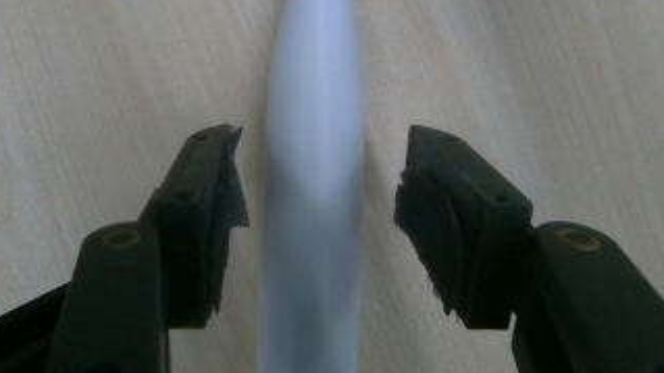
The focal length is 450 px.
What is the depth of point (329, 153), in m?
0.093
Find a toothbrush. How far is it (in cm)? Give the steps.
Pixel: (311, 292)
Opposite edges: (268, 128), (363, 130)
Size in the image = √((363 - 268)² + (130 - 128)²) = 95 px
Real size ≈ 2.0 cm
Depth = focal length × real size / size in the image = 450 × 2.0 / 95 = 9.5 cm
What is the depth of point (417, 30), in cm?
12.6
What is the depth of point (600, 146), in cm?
12.9
